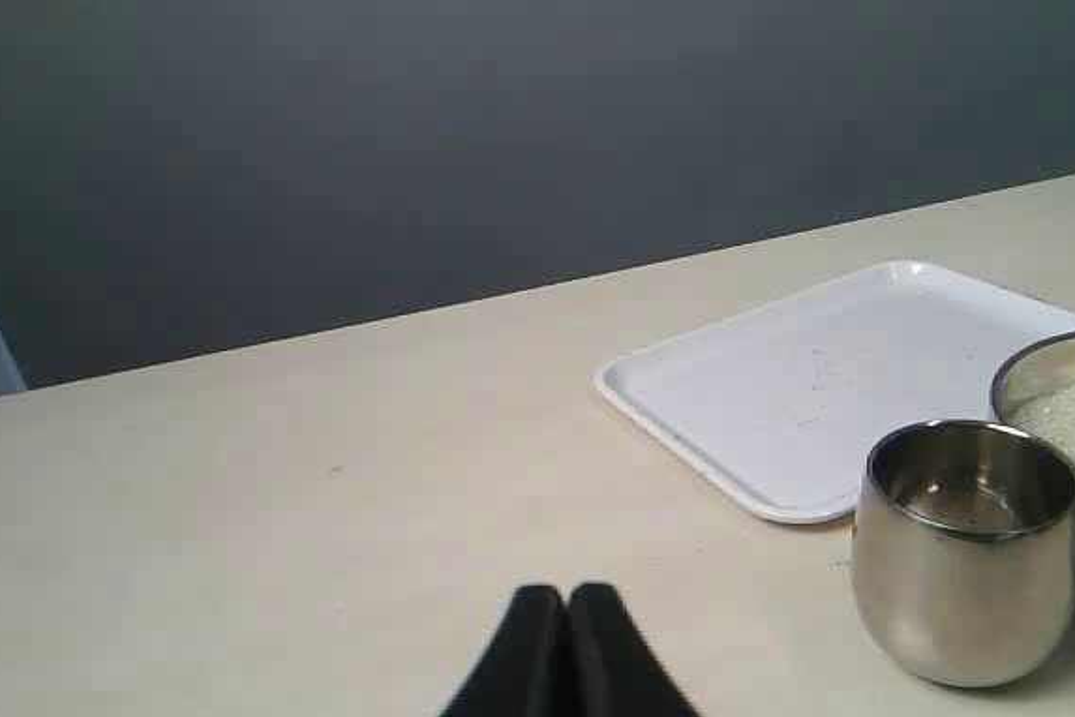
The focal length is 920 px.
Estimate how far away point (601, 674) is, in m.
0.09
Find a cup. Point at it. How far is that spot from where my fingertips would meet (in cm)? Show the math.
Where the fingertips would meet: pixel (566, 655), depth: about 12.0 cm
Cup: pixel (970, 549), depth: about 31.0 cm
Ahead = object depth - fingertip depth = 31.0 - 12.0 = 19.0 cm
Right of the fingertips: about 13.7 cm
Down from the fingertips: about 1.5 cm
Total distance = sqrt(ahead^2 + right^2 + down^2) = sqrt(19.0^2 + 13.7^2 + 1.5^2) = 23.5 cm
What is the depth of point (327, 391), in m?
0.62
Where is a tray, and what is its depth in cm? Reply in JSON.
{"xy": [830, 381], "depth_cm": 55.0}
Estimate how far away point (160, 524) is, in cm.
51.2
